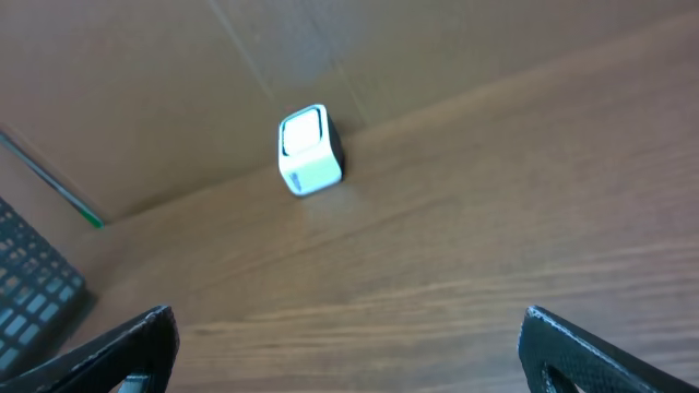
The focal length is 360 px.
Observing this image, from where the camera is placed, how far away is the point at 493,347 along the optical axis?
25.5 cm

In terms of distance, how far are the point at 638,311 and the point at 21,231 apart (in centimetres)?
74.8

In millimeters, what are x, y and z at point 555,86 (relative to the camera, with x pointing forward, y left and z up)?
(476, -283, 147)

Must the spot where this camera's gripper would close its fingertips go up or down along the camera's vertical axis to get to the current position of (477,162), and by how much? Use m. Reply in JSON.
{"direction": "up", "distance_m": 0.075}

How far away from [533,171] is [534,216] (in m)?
0.07

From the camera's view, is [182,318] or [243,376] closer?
[243,376]

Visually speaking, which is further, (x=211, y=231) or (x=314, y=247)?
(x=211, y=231)

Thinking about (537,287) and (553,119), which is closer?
(537,287)

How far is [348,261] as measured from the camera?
39.8cm

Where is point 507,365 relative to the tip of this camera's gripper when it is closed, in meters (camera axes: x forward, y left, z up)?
(0.148, -0.111, -0.082)

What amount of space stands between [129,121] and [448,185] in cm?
67.9

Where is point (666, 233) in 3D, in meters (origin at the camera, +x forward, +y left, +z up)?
(0.260, -0.238, -0.028)

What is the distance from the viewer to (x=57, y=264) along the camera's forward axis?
566 mm

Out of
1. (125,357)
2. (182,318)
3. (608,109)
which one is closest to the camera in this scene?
(125,357)

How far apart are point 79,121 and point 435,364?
871 mm

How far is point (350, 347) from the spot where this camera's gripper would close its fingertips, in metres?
0.24

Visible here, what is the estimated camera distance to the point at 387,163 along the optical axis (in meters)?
0.53

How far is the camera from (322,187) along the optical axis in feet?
1.80

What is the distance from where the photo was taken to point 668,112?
349 millimetres

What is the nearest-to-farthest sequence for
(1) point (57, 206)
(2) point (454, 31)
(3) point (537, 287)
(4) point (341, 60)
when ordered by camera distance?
(3) point (537, 287) < (2) point (454, 31) < (4) point (341, 60) < (1) point (57, 206)

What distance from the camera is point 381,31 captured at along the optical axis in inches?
21.85

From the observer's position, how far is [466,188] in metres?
0.40

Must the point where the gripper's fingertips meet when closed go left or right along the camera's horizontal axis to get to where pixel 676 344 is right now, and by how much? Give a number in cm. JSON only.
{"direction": "right", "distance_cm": 19.6}

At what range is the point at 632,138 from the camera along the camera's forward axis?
1.132 feet

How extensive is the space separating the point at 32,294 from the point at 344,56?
0.60 metres

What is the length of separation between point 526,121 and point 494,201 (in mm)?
148

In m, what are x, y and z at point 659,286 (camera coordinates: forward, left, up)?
(0.236, -0.211, -0.062)
